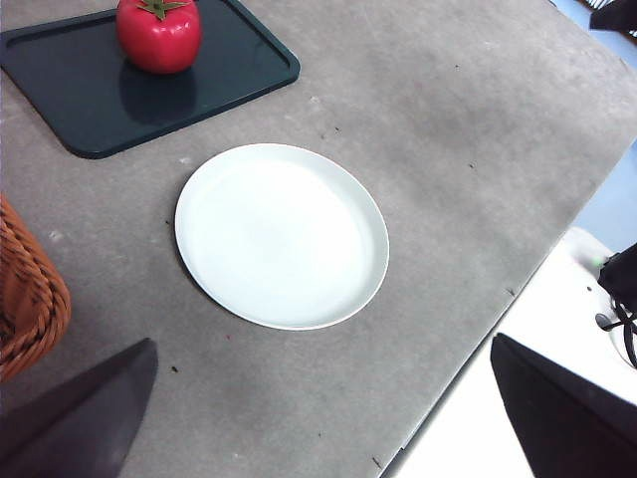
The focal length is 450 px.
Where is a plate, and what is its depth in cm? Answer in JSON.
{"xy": [284, 241], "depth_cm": 40.0}
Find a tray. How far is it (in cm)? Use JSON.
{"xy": [105, 107], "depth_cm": 41.4}
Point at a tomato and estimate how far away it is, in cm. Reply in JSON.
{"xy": [157, 32], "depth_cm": 41.4}
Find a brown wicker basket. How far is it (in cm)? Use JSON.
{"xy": [34, 293], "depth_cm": 26.3}
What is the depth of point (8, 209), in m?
0.28
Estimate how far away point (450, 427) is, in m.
0.36
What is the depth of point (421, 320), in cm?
40.6
